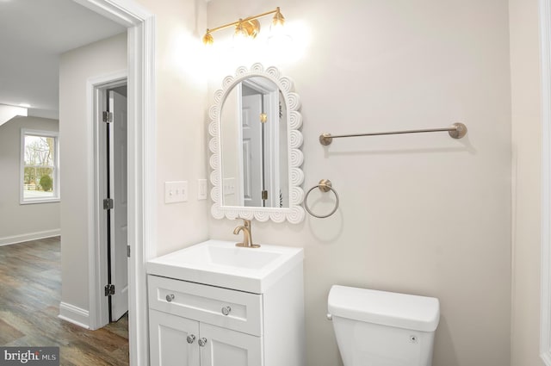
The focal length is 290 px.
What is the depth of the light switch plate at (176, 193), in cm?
163.9
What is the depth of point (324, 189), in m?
1.52
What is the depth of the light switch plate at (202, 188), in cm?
184.6
